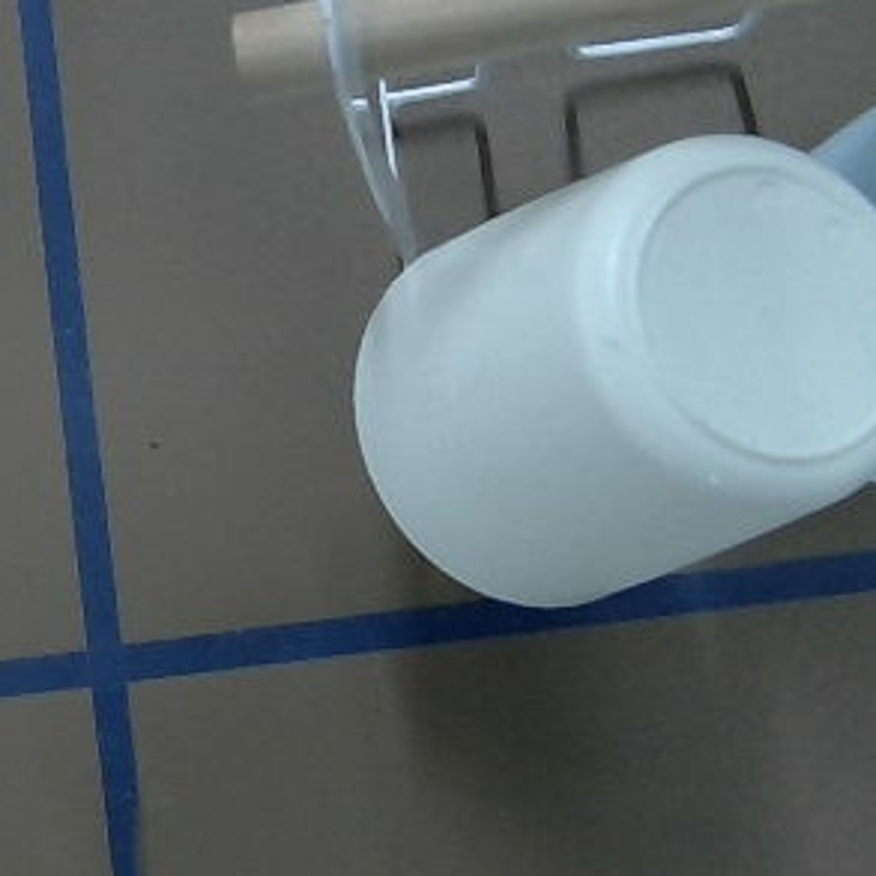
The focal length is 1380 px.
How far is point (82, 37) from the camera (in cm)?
39.5
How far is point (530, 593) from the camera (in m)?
0.26
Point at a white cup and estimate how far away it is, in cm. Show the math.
Position in the image: (659, 363)
Edge pixels: (562, 190), (716, 550)
Span in the image = √((716 − 562)² + (550 − 190)²) = 392 px
True span ≈ 6.0 cm
Distance from the camera = focal length × true span ÷ span in the image = 1380 × 6.0 ÷ 392 = 21.1 cm
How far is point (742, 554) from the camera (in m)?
0.34
